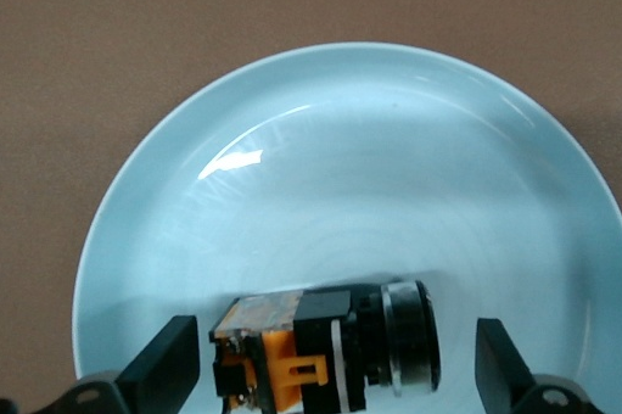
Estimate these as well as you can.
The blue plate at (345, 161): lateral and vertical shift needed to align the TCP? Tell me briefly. 0.3 cm right and 6.3 cm up, roughly.
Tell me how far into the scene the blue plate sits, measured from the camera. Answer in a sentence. I'd estimate 16.5 cm.
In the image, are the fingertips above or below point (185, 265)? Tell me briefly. The fingertips appear below point (185, 265) in the image.
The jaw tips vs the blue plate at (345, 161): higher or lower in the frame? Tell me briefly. In the frame, the jaw tips appear lower than the blue plate at (345, 161).
